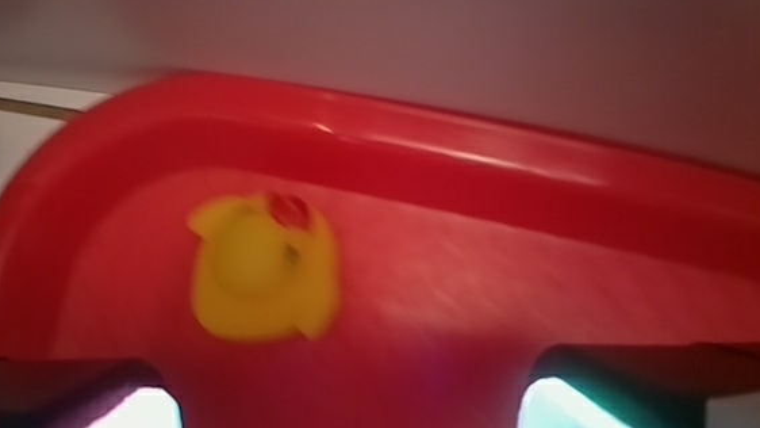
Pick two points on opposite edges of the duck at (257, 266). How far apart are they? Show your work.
Actual size ~ 3.7 cm
Endpoints: (194, 269), (337, 264)
Size in pixels = sqrt((337 - 194)**2 + (269 - 264)**2) = 143 px
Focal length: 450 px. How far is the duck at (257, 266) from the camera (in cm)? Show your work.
Depth = focal length * actual size / size in pixels = 450 * 3.7 / 143 = 11.6 cm
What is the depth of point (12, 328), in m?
0.109
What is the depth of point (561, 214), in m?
0.110
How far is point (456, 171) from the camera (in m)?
0.109
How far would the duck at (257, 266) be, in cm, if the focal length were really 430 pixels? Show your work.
Depth = focal length * actual size / size in pixels = 430 * 3.7 / 143 = 11.1 cm
